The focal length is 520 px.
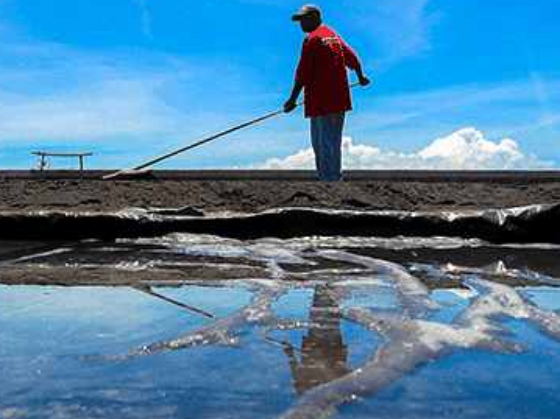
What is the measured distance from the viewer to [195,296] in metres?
1.85

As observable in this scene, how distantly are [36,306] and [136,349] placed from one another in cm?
64

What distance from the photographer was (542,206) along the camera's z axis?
3806 mm

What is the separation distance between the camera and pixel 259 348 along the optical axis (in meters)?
1.22

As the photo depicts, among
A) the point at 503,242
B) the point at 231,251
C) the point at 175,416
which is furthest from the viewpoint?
the point at 503,242

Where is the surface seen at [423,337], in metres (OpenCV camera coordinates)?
(0.36, 0.33, 1.33)

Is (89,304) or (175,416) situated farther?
(89,304)

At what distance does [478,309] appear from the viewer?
5.53 ft

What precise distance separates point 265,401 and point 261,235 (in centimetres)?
287

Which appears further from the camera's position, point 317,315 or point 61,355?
point 317,315

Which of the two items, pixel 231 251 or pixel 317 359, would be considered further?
pixel 231 251

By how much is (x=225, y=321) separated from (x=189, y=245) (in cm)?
211

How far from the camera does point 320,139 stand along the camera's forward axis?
546cm

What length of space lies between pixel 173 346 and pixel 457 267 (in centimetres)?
188

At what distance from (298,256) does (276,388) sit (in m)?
2.05

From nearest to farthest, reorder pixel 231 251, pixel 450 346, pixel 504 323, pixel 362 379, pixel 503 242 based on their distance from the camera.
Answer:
pixel 362 379
pixel 450 346
pixel 504 323
pixel 231 251
pixel 503 242

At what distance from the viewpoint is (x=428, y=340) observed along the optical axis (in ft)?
4.29

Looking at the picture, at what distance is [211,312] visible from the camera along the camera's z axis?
1.60m

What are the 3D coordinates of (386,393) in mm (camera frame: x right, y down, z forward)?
(195, 344, 968)

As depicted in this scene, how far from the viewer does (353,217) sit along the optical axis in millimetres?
3816

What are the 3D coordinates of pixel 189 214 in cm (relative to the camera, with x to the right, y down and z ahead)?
(-71, 4, 396)

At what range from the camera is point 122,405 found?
34.5 inches

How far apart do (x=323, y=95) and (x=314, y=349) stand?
4.35m
